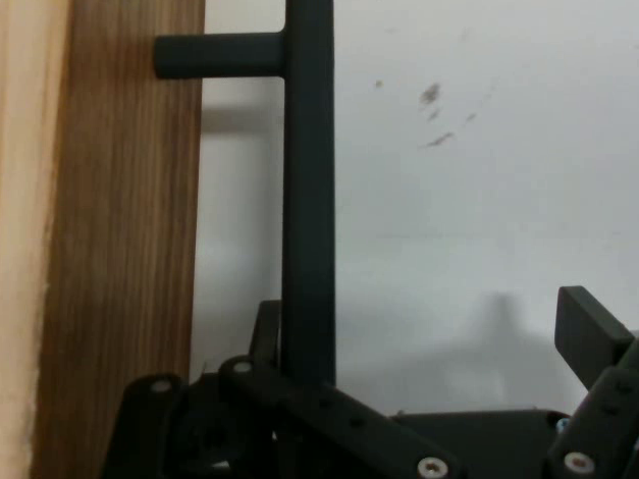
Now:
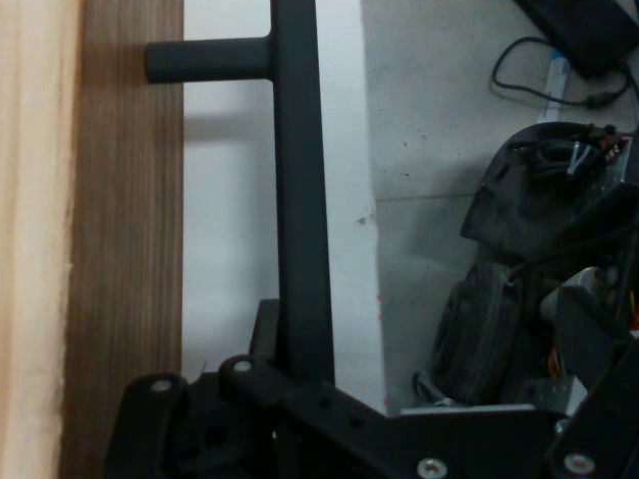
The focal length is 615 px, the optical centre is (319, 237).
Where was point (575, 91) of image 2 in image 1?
out of view
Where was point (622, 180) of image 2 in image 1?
out of view
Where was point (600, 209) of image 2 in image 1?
out of view
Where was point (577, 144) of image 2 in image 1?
out of view
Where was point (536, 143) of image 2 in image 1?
out of view
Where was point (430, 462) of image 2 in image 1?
on the gripper
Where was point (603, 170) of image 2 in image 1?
out of view
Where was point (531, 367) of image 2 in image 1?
out of view
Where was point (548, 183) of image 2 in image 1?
out of view
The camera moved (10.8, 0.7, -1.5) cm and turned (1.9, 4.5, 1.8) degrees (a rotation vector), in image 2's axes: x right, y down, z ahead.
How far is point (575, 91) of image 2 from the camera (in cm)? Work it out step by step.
Match in image 1: out of view, so can't triangulate
Depth ≈ 83.3 cm
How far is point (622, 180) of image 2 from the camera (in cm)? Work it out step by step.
Match in image 1: out of view, so can't triangulate
Depth ≈ 53.4 cm
